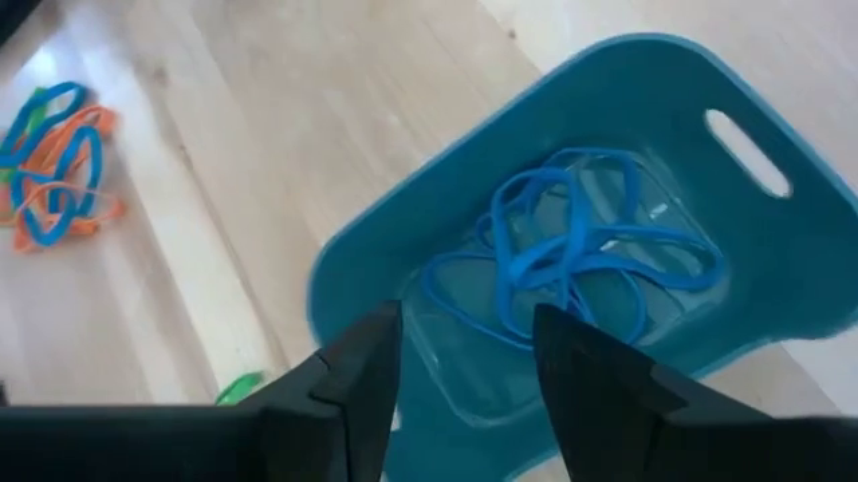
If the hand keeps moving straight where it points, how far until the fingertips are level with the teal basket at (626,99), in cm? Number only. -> 6.5
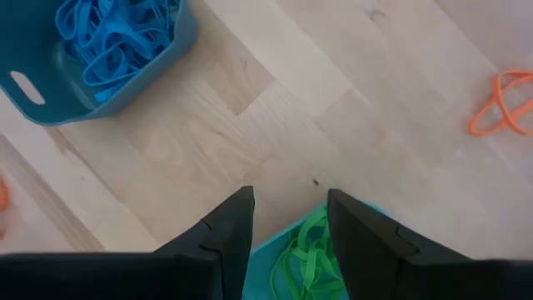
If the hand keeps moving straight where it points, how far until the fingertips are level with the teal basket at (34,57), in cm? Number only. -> 15.2
